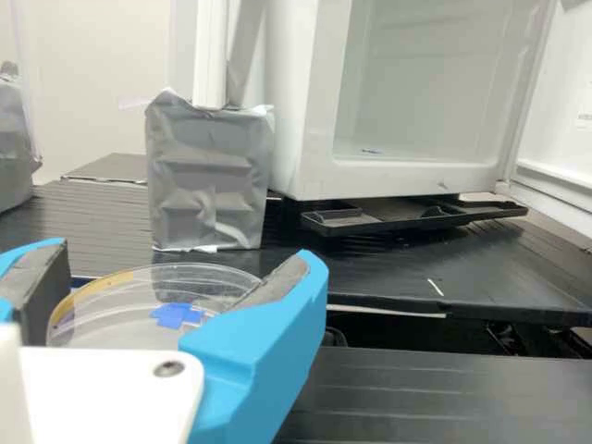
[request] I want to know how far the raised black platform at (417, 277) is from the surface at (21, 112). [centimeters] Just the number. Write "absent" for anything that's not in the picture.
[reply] 39.7
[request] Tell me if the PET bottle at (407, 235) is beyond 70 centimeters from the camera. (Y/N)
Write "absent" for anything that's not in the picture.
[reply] absent
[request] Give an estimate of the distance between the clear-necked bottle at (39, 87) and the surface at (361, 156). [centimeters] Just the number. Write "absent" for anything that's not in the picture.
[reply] absent
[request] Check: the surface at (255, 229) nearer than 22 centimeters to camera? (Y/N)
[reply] N
